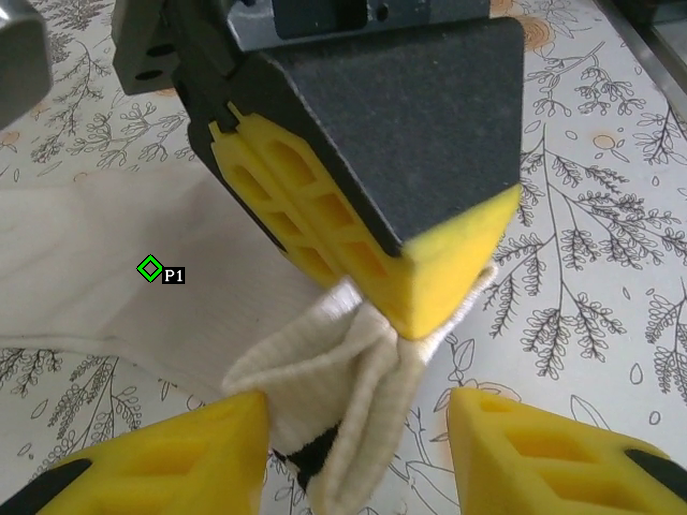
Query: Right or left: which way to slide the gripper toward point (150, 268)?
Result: left
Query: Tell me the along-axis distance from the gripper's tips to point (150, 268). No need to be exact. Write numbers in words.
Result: eighty-eight millimetres
